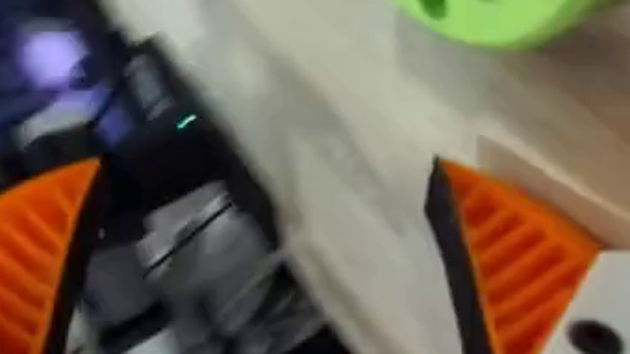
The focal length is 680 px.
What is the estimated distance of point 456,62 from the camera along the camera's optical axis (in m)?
0.199

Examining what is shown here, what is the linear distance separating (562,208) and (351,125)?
4.36 inches

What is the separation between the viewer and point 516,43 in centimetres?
14.7

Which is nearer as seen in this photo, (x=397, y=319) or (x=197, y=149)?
(x=397, y=319)

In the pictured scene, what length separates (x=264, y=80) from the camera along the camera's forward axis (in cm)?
34.8

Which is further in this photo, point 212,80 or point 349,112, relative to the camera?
point 212,80

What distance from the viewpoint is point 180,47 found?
1.517ft

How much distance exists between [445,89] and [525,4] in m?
0.075

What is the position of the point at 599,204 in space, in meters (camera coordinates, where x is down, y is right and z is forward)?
(0.007, 0.071, 0.177)

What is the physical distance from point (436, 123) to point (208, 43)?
0.213 metres

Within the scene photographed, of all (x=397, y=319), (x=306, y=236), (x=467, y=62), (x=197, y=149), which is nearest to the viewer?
(x=467, y=62)

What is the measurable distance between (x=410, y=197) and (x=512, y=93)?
3.63 inches

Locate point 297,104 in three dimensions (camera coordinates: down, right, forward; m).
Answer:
(-0.035, -0.009, 0.326)

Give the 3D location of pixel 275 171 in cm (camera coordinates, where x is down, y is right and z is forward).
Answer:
(-0.3, -2.5, 40.9)

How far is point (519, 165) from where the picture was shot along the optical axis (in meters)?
0.199

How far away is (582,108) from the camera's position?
16.6 centimetres

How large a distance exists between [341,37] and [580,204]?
109mm

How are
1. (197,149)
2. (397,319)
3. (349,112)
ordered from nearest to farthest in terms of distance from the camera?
1. (349,112)
2. (397,319)
3. (197,149)

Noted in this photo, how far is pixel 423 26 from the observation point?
0.205 metres

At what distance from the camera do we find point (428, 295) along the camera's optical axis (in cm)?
30.3

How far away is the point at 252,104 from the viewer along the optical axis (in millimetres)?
383
